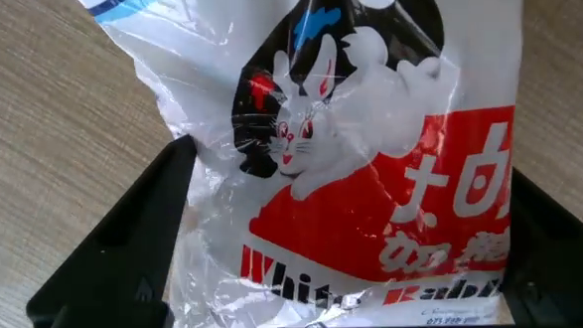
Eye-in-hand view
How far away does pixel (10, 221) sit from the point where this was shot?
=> It's 15.7 centimetres away.
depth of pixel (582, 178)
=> That's 13.3 centimetres.
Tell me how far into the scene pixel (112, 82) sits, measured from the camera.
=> Its depth is about 13.8 centimetres.
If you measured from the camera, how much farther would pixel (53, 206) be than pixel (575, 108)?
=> 2.8 centimetres behind.
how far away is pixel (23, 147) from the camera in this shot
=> Close to 14.8 centimetres.
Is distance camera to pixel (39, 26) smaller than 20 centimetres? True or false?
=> True.
